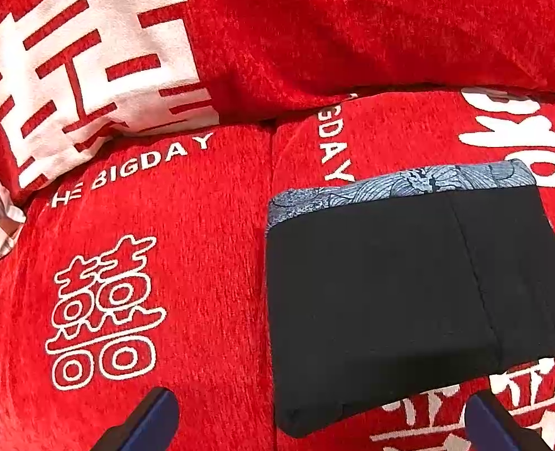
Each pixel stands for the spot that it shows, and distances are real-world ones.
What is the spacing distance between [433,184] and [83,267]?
423 mm

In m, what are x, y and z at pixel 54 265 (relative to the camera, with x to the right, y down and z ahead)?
(-0.323, 0.041, 0.416)

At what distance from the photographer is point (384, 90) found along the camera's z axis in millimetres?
441

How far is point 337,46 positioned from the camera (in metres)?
0.370

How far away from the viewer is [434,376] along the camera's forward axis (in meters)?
0.215

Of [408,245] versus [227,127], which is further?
[227,127]

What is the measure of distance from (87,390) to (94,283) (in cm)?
13.2

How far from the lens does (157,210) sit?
0.423m

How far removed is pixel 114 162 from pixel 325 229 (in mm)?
363

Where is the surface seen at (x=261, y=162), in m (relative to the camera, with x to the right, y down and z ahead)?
(-0.022, -0.085, 0.453)

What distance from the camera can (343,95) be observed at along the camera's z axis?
1.469 feet

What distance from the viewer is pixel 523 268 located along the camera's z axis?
0.231 metres

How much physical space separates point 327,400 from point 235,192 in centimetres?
27.8

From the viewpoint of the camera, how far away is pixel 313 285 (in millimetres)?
271

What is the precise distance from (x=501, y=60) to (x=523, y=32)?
56mm

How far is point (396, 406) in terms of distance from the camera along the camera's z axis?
0.867 ft

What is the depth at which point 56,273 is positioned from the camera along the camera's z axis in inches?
16.08

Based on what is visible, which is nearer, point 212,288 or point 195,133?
point 212,288

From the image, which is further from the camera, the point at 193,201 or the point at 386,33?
the point at 193,201

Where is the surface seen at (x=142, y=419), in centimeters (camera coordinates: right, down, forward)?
(-4.6, 6.0, 9.2)

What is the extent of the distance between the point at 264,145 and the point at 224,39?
16.3 centimetres
